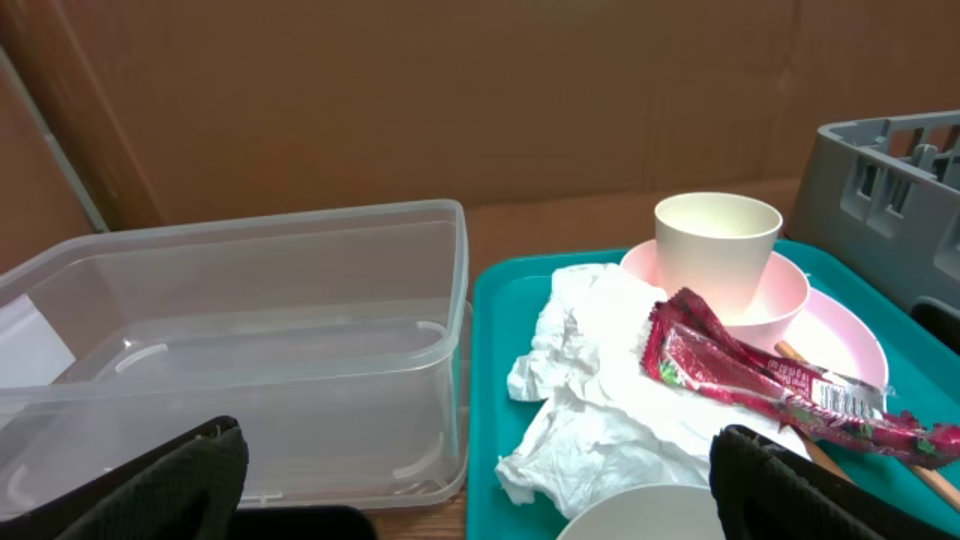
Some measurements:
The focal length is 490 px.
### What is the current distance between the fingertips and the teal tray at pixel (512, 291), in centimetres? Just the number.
33.7

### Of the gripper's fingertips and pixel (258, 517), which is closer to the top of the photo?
The gripper's fingertips

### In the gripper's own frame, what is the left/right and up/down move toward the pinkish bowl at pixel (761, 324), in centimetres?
16.5 right; 8.2 down

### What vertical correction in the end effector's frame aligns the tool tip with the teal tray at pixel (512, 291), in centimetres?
13.3 down

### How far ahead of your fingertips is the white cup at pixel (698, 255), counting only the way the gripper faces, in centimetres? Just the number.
20.9

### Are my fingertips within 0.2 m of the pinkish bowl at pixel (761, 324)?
No

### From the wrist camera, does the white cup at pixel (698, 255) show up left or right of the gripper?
right

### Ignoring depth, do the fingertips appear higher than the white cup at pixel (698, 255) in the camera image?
No

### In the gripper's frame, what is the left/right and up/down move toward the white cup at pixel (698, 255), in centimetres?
13.7 right; 5.4 down

